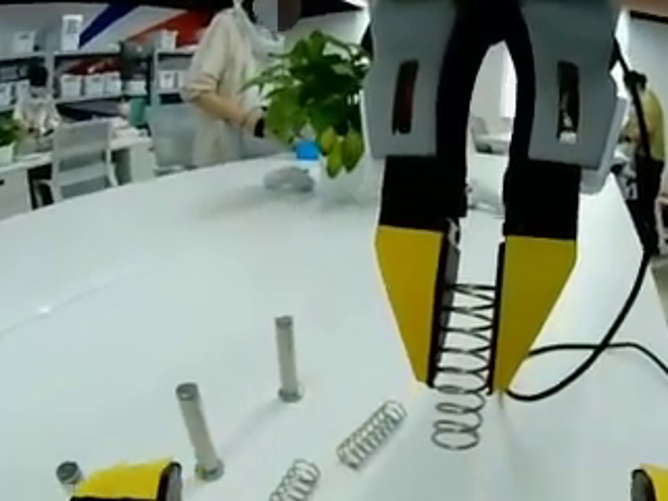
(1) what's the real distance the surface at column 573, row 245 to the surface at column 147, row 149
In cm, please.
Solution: 326.3 cm
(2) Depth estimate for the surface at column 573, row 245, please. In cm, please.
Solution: The camera is 10.5 cm from the surface at column 573, row 245.
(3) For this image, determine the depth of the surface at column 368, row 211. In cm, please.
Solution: I'd estimate 77.0 cm.
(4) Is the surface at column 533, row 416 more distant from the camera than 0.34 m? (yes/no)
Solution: no
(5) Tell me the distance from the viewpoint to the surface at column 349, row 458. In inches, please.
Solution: Its depth is about 8.6 in.
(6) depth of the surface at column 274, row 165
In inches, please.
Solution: It's roughly 54.4 in from the lens.
